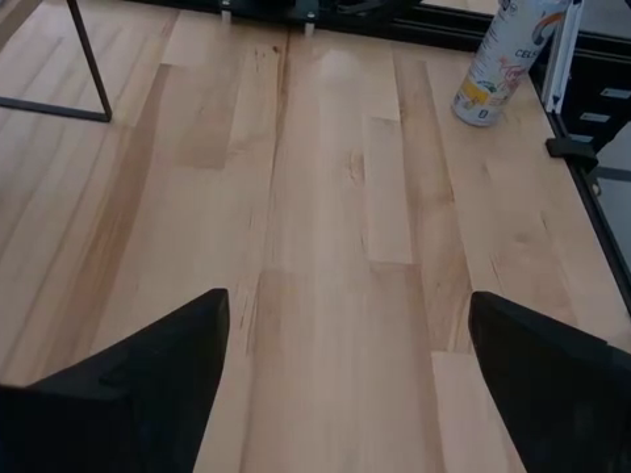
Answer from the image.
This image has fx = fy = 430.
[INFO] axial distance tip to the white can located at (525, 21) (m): 0.34
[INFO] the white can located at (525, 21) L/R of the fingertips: right
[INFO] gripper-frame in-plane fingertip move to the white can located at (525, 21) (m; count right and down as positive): 0.18, -0.11
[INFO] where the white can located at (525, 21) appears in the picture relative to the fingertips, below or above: above
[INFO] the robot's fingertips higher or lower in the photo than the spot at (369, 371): higher
